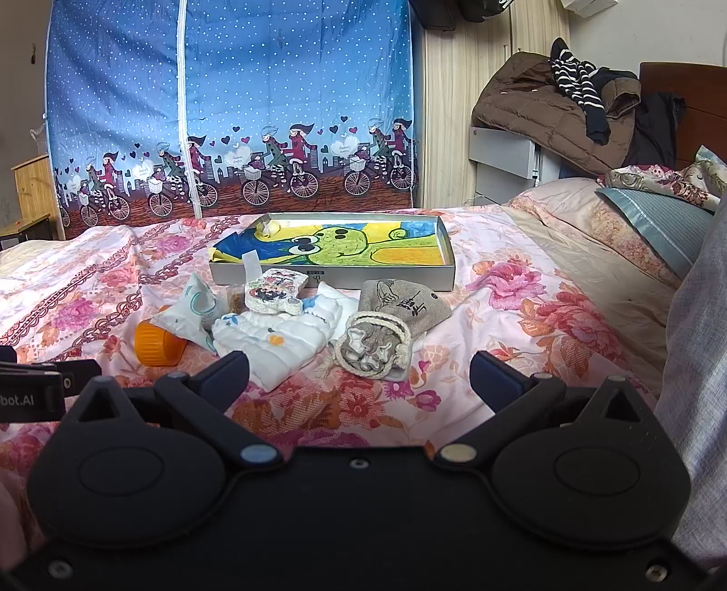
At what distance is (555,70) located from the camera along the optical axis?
2.838 feet

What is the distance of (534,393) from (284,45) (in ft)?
3.868

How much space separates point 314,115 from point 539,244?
82.0 centimetres

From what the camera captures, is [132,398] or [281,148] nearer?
[132,398]

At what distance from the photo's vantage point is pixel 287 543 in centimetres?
3.6

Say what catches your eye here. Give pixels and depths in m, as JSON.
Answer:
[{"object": "white folded cloth", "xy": [277, 341], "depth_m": 0.303}, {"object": "light blue-white packet", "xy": [191, 314], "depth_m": 0.313}, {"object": "orange ribbed cylinder", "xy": [157, 343], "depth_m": 0.285}, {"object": "shallow grey box", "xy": [450, 268], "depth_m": 0.414}, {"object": "grey drawstring pouch", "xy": [400, 300], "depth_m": 0.315}]

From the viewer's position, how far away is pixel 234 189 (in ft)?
3.534

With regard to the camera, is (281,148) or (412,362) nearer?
(412,362)

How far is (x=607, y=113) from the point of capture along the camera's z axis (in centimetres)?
63.7

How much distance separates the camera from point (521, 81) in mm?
974

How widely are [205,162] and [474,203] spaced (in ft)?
3.288

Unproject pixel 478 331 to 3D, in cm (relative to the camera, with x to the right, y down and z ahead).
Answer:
(12.8, 5.8, 34.7)

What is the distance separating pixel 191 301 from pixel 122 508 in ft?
1.041

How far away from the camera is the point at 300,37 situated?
35.31 inches

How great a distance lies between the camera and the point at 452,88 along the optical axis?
1063 millimetres

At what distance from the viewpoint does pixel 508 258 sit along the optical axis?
0.510m

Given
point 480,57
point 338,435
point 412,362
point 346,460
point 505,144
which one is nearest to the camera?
point 346,460

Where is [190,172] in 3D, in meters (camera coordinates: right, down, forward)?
(-0.581, -0.359, 1.010)
